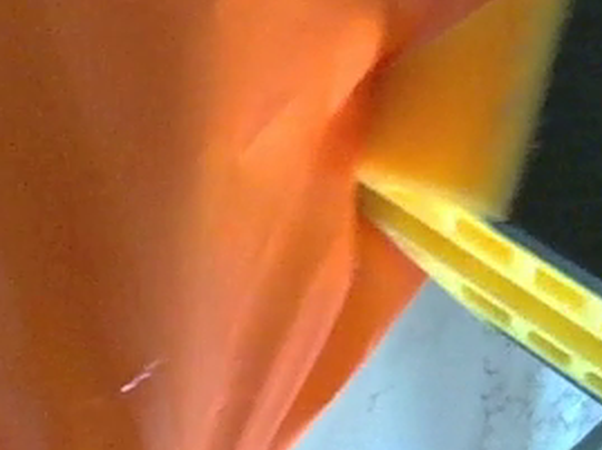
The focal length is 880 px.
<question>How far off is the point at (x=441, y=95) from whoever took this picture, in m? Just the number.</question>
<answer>0.118</answer>
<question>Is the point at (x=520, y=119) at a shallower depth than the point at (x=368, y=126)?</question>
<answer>yes</answer>
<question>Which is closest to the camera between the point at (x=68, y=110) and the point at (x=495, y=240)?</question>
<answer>point at (x=68, y=110)</answer>
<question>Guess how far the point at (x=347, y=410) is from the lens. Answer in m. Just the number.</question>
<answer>0.173</answer>
